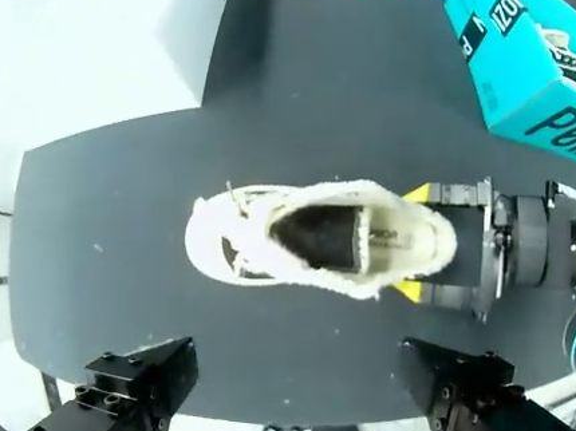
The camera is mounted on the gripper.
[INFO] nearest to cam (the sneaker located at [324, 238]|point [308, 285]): the sneaker located at [324, 238]
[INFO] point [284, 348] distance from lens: 28.2 cm
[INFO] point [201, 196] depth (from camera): 31.4 cm
